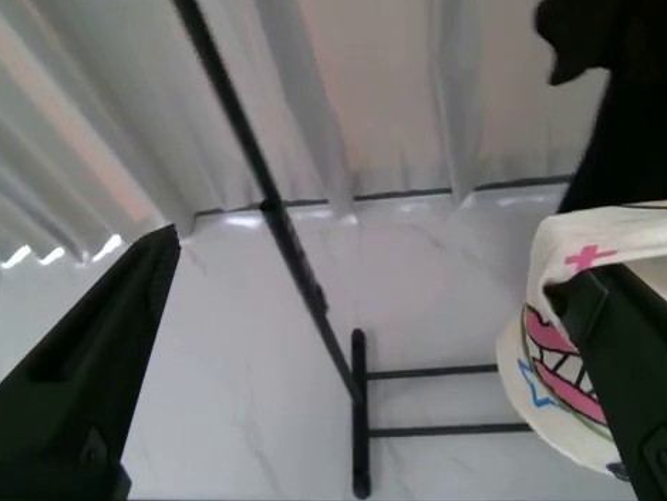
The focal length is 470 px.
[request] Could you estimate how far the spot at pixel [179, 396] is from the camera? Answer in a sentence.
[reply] Seen from the camera, the spot at pixel [179, 396] lies at a depth of 4 ft.
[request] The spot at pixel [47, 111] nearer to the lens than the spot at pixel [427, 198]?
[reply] yes
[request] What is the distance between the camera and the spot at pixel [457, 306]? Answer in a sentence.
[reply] The distance from the camera to the spot at pixel [457, 306] is 4 ft.
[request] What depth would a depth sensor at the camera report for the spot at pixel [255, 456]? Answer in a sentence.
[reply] By my estimate, the spot at pixel [255, 456] is 4 ft from the camera.
